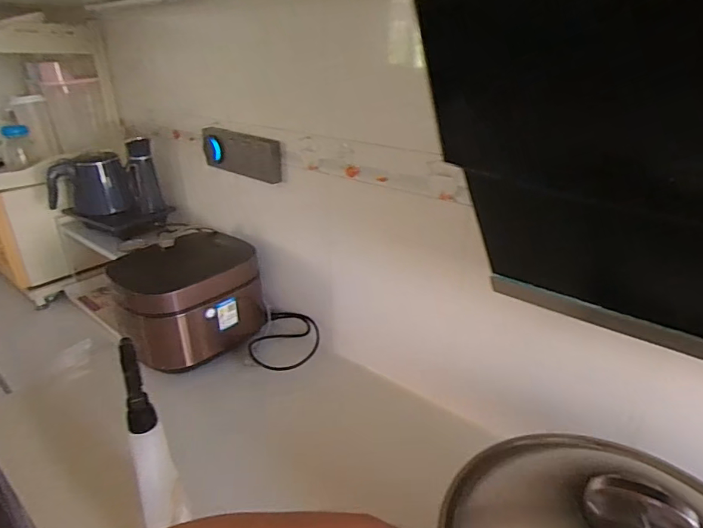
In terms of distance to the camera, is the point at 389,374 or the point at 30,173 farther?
the point at 30,173

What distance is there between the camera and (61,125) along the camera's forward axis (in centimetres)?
128.2

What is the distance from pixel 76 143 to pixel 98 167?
0.509 ft

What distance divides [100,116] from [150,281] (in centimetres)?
63.1

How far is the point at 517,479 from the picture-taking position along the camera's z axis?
0.52 metres

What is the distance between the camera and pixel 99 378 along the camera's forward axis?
1094 mm

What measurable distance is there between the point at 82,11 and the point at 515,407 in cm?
135.0

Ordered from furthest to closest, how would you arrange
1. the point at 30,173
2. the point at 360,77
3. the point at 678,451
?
the point at 30,173
the point at 360,77
the point at 678,451

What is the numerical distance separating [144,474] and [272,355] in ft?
1.57

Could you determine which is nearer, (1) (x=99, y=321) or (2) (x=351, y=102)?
(2) (x=351, y=102)

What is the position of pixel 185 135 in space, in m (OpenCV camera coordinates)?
(-0.409, -0.315, 1.166)

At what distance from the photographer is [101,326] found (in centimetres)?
122.3

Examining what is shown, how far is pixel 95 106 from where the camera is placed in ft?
4.29

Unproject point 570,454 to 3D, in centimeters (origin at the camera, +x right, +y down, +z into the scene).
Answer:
(24.2, 21.1, 52.3)

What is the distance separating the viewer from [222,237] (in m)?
1.14

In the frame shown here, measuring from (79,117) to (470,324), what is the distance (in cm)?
116.8

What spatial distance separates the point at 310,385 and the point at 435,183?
52.3cm

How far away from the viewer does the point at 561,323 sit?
742 mm

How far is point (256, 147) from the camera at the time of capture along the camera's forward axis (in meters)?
1.00

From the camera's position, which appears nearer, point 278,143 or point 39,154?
point 278,143

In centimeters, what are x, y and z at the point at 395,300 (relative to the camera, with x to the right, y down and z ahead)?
(8.9, 7.3, 95.7)

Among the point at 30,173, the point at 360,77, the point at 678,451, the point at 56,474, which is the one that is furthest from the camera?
the point at 30,173

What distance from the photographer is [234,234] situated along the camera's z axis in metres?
1.15
